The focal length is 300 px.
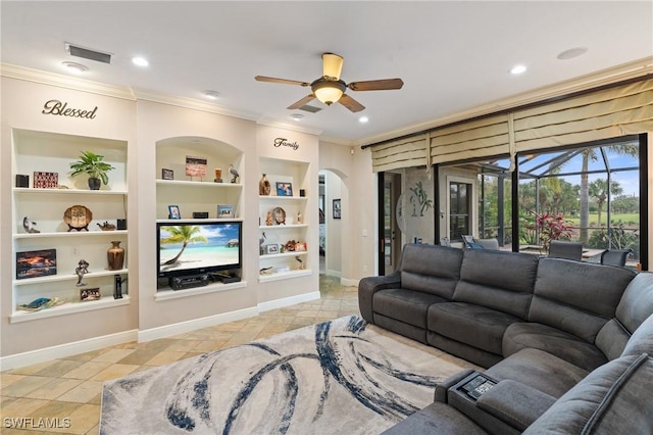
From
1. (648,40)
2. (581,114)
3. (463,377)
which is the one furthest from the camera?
(581,114)

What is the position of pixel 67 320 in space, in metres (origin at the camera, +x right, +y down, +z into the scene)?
(-2.82, 1.12, 3.27)

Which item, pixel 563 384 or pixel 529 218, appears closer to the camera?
pixel 563 384

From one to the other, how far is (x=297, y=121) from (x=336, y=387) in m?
3.78

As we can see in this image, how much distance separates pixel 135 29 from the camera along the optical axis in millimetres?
2387

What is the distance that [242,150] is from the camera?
439 centimetres

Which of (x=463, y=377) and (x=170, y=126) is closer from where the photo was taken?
(x=463, y=377)

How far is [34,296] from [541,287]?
17.1ft

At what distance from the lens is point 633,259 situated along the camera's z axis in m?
3.29

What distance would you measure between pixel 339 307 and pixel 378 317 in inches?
43.2

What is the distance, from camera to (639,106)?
9.81 feet

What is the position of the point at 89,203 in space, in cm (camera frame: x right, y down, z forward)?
(-285, -17, 360)

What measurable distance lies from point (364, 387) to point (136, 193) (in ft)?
10.9

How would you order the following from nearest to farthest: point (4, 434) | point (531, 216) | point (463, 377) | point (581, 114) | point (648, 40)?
point (463, 377), point (4, 434), point (648, 40), point (581, 114), point (531, 216)

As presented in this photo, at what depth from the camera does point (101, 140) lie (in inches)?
142

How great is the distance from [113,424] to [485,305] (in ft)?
11.1

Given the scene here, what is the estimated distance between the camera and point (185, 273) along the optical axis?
400cm

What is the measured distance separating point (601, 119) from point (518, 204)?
130 centimetres

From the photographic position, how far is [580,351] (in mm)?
2158

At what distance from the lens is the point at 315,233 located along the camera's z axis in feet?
17.5

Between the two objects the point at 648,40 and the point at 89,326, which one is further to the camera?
the point at 89,326

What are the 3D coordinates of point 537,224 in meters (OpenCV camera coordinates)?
(2.91, 0.09, 4.14)

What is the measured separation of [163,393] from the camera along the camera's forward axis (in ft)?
8.27
